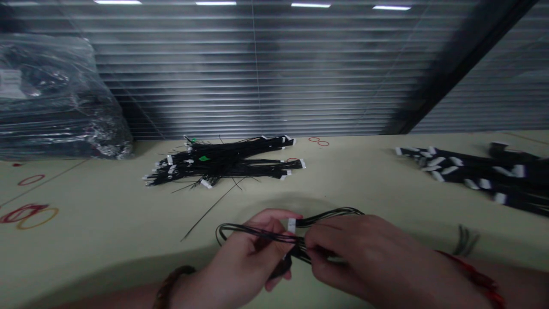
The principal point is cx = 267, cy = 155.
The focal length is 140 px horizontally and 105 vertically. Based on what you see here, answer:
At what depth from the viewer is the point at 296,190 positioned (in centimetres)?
27.7

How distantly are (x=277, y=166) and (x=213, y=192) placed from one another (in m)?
0.155

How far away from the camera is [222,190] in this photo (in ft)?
0.899

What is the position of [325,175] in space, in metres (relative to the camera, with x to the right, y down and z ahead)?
(0.134, 0.060, 0.315)

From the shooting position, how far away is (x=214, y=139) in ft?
1.586

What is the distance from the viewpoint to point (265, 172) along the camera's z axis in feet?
1.038

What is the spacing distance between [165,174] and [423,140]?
0.798 meters

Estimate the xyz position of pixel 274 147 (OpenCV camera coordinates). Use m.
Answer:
(0.023, -0.034, 0.411)

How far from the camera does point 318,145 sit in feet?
1.459

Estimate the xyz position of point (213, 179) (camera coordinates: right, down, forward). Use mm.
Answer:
(-115, 67, 293)

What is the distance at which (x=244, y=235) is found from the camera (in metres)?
0.146

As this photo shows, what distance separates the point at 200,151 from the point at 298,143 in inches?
11.80

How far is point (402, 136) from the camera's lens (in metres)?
0.507

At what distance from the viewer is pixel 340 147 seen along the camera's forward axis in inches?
17.21

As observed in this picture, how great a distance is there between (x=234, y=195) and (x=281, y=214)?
0.131 meters

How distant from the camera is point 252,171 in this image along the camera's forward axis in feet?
1.049
